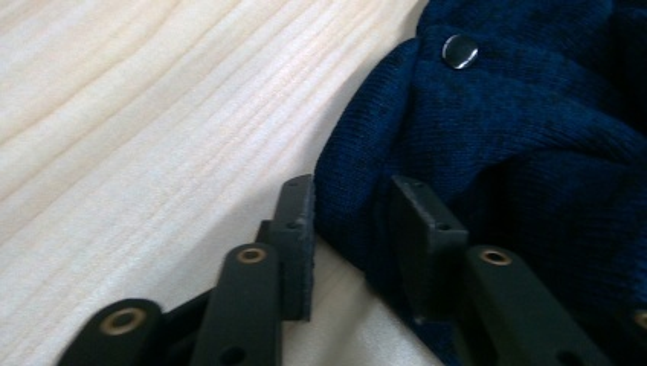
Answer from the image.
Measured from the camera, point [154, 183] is 11 cm away.
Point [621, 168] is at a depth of 8 cm.
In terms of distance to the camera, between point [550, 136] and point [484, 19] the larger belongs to point [484, 19].
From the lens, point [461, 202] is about 10 cm away.
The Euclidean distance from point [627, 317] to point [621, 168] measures 4 cm.
